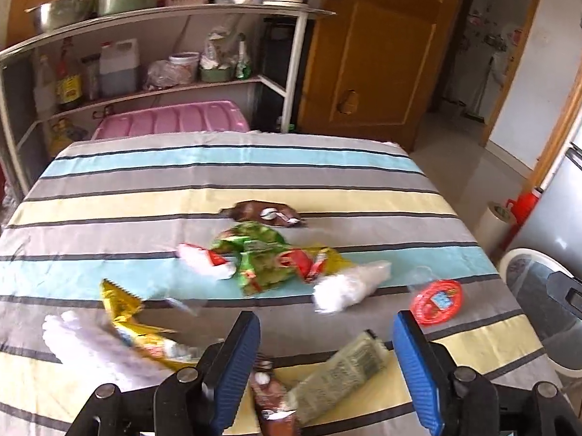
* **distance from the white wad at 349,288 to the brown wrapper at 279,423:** 11.1 cm.
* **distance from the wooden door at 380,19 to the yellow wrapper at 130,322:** 134.8 cm.
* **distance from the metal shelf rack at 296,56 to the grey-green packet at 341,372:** 99.2 cm.
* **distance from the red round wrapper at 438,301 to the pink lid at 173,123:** 95.4 cm.
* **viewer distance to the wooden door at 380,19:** 99.4 cm.
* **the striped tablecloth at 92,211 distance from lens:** 24.7 cm.
